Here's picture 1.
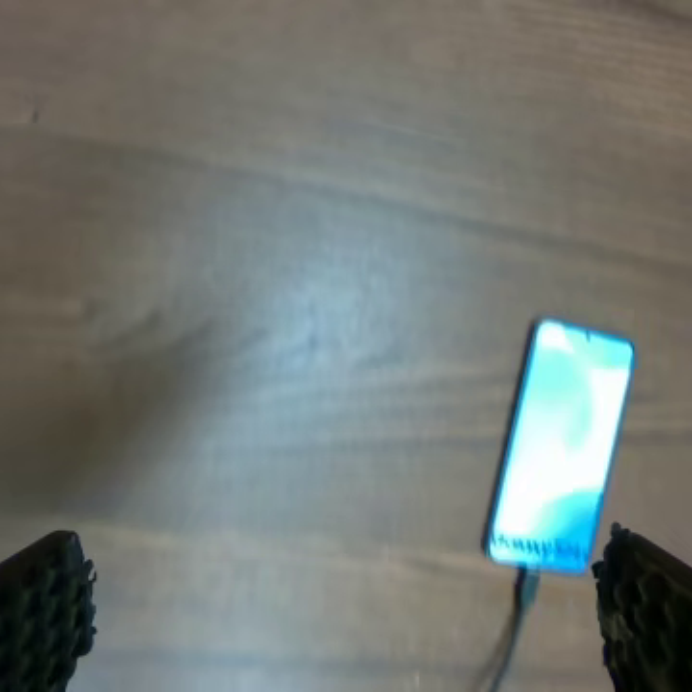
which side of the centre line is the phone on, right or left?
right
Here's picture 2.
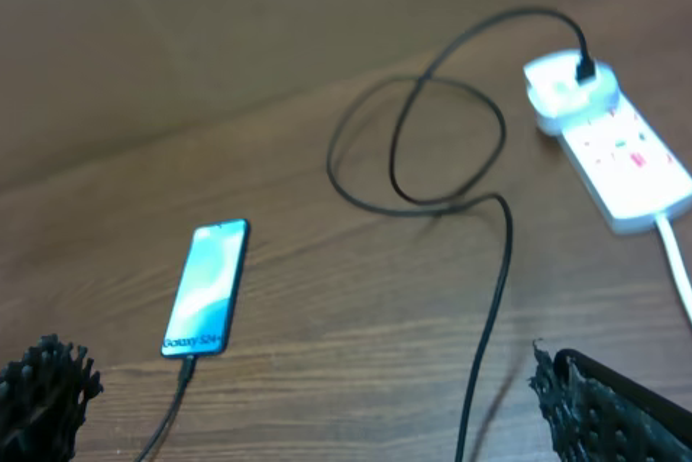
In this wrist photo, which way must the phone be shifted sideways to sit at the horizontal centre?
right
